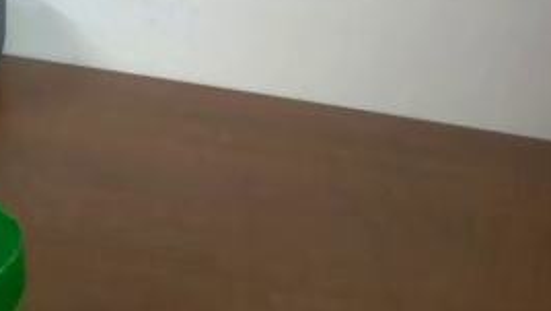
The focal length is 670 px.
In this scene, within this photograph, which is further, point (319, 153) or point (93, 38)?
point (93, 38)

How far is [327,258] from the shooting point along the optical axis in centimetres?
42.8

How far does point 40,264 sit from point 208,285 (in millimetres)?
97

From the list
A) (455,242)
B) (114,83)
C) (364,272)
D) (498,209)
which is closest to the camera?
(364,272)

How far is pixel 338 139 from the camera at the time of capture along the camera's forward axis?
22.91 inches

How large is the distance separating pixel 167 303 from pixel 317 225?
13.5 cm

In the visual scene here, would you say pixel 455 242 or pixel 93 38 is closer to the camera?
pixel 455 242

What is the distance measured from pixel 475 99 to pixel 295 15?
18.6 cm

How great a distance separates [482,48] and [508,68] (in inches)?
1.27

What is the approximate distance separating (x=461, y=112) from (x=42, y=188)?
39.8 cm

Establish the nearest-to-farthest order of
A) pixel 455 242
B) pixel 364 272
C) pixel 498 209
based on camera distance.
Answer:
pixel 364 272 < pixel 455 242 < pixel 498 209

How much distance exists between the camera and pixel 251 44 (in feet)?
2.01

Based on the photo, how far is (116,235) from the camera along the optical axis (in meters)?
0.41

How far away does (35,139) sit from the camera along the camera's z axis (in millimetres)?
487

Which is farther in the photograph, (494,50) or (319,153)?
(494,50)

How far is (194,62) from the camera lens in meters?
0.62

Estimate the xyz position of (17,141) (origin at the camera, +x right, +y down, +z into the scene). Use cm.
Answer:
(-19.3, -1.1, 47.9)

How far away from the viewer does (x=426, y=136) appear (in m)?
0.62

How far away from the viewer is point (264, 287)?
15.36 inches

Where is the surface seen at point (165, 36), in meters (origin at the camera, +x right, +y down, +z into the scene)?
(-0.103, -0.110, 0.609)

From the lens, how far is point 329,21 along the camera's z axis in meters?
0.60

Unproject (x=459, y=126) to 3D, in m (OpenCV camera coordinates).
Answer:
(0.170, -0.027, 0.652)

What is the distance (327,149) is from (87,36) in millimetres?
247
